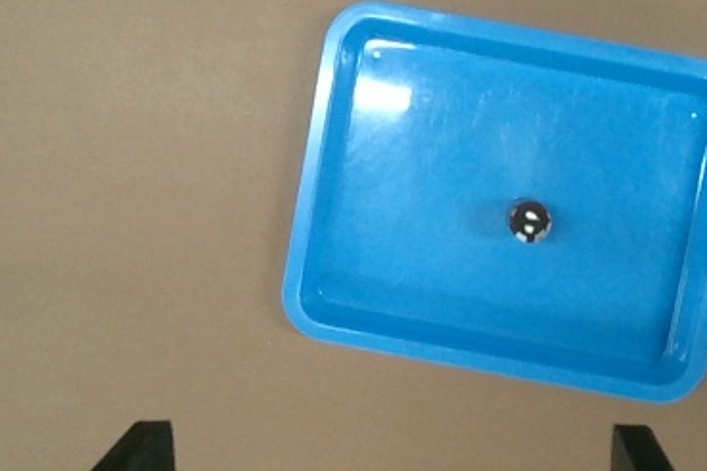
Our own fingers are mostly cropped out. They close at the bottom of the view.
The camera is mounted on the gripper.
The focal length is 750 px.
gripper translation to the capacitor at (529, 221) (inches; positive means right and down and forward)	[3, 0, 15]
